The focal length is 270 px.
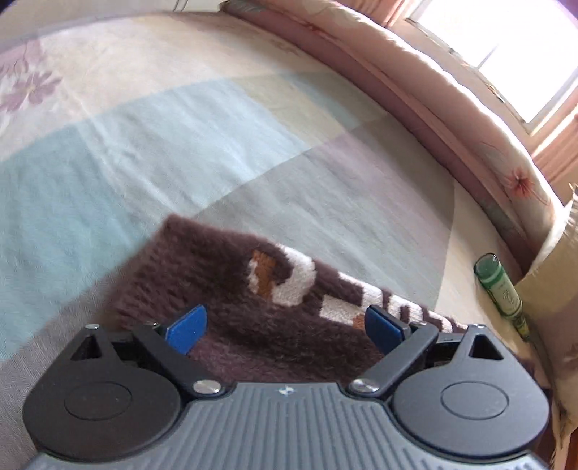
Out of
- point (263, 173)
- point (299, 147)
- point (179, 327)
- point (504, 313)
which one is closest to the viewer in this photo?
point (179, 327)

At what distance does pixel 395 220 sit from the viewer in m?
0.344

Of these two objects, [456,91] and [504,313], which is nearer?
[504,313]

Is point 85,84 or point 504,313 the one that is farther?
point 504,313

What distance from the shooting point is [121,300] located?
0.139m

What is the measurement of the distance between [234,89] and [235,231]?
24.9cm

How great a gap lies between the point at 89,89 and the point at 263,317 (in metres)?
0.330

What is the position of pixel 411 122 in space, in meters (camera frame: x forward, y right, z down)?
(0.590, 0.323, -0.314)

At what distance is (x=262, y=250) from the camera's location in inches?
7.84

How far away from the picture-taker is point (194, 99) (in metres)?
0.287

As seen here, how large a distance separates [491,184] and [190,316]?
0.723m

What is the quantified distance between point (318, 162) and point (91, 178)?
0.256 metres

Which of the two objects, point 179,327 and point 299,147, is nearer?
point 179,327

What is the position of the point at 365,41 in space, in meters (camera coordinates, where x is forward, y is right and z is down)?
(0.529, 0.205, -0.524)

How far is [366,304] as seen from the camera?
0.219 metres

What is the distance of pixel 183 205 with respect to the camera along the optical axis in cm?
20.7

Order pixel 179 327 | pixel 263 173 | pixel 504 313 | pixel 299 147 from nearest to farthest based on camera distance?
pixel 179 327
pixel 263 173
pixel 299 147
pixel 504 313

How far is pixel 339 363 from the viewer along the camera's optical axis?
0.181 metres

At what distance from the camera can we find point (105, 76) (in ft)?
0.793

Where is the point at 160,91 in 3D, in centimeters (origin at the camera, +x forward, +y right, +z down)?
(26.9, -15.8, -19.1)

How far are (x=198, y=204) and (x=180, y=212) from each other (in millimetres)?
19

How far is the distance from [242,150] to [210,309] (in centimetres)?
18.3

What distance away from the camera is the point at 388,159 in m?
0.442
